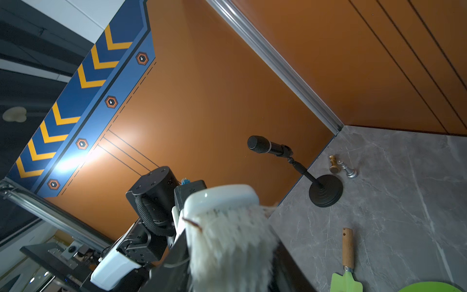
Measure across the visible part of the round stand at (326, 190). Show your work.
Actual span: about 11.2 cm
Opposite edges: (314, 204), (337, 178)
Span in pixels = sqrt((337 - 314)^2 + (204 - 178)^2) = 35 px
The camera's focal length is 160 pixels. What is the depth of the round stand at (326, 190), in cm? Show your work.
Depth = focal length * actual span / span in pixels = 160 * 11.2 / 35 = 51.2 cm
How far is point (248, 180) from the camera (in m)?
0.750
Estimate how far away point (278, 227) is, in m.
0.646
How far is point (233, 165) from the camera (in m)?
0.730
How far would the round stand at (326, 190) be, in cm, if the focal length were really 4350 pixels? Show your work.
Depth = focal length * actual span / span in pixels = 4350 * 11.2 / 35 = 1392.0 cm
